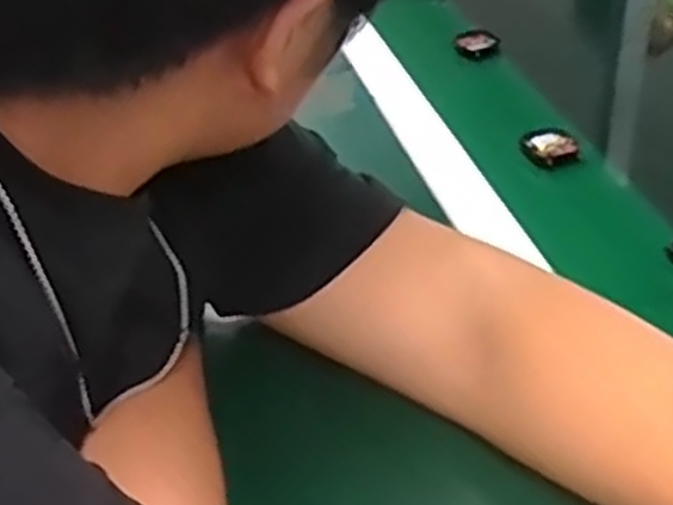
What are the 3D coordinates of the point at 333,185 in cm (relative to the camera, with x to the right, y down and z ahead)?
(-0.3, -3.7, 51.5)

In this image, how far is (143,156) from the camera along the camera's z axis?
0.39 m

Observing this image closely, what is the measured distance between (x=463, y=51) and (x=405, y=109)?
0.12 metres

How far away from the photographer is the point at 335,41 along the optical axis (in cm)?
39.6

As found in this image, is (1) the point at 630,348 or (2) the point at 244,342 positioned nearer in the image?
(1) the point at 630,348

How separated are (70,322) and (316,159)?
0.17 meters

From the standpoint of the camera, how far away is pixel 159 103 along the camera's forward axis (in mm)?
357

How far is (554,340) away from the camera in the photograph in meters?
0.47

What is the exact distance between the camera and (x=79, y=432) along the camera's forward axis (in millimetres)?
415

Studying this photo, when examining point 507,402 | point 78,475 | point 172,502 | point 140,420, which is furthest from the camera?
point 507,402

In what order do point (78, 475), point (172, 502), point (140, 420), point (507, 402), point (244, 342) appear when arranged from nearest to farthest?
1. point (78, 475)
2. point (172, 502)
3. point (140, 420)
4. point (507, 402)
5. point (244, 342)

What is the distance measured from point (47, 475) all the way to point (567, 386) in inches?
10.48

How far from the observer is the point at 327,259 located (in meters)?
0.54

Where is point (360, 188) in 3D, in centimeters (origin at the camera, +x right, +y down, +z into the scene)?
(1.3, -3.6, 52.8)

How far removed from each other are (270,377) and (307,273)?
0.11 meters

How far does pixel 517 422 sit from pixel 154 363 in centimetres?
18.6

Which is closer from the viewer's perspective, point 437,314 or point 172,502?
point 172,502

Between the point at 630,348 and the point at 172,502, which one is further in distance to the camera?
the point at 630,348

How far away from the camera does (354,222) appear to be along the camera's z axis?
0.54 meters

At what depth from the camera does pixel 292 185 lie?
1.609 ft

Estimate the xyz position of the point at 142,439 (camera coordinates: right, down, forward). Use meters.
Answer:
(-0.087, 0.084, 0.405)

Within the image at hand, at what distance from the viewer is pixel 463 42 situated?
88.3 centimetres

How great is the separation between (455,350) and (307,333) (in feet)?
0.27
